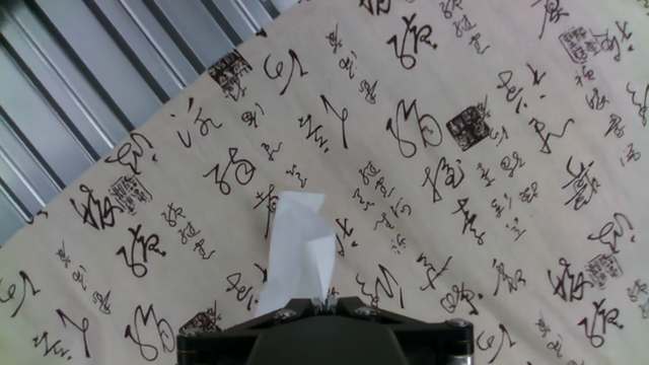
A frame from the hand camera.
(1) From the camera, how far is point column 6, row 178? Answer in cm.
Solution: 39.6 cm.
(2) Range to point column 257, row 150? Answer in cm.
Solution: 39.4 cm.
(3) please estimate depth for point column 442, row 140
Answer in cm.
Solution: 40.1 cm.
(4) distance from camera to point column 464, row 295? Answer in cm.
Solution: 41.4 cm.
